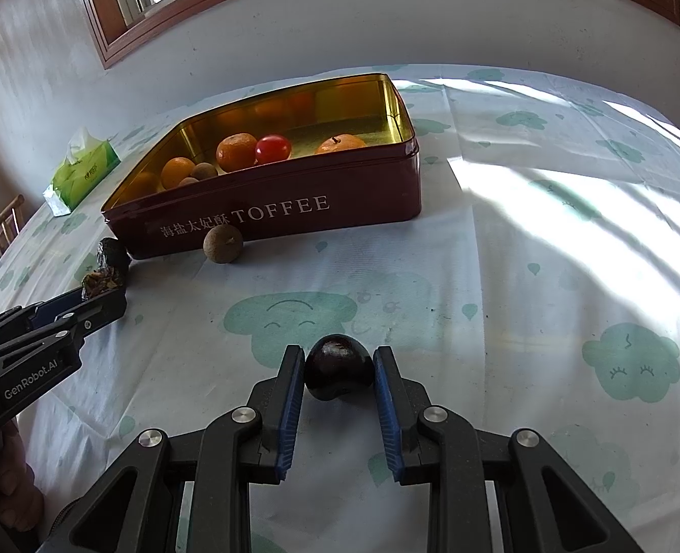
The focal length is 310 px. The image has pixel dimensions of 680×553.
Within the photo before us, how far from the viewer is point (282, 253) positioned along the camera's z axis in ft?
0.613

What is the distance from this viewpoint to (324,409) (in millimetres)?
120

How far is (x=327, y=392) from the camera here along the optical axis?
11.3cm

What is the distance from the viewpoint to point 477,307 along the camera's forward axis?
0.137m

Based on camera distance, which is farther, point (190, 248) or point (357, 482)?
point (190, 248)

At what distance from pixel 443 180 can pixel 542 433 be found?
0.171m

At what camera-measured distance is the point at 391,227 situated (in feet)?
0.603

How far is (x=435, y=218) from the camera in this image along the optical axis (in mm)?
181

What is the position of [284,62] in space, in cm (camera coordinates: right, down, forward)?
(-12.4, -47.8, 57.4)

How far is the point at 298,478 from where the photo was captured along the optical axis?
0.103 meters

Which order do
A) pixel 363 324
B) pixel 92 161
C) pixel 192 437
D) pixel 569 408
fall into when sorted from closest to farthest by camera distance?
pixel 192 437 → pixel 569 408 → pixel 363 324 → pixel 92 161

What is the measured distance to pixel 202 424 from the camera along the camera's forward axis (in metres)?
0.123

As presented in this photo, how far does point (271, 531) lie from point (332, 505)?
0.090 ft

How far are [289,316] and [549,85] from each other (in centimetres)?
48.6

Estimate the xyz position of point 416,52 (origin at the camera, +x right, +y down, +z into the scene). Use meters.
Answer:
(0.155, -0.449, 0.497)

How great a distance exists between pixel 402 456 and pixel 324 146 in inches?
7.47

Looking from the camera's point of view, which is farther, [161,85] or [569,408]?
[161,85]

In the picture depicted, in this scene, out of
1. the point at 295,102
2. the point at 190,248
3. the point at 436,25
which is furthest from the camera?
the point at 436,25

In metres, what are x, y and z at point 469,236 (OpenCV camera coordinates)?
(0.074, -0.023, 0.167)

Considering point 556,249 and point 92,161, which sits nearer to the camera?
point 556,249

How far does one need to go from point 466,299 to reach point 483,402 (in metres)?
0.051

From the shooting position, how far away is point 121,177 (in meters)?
0.368

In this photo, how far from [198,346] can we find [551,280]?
189mm
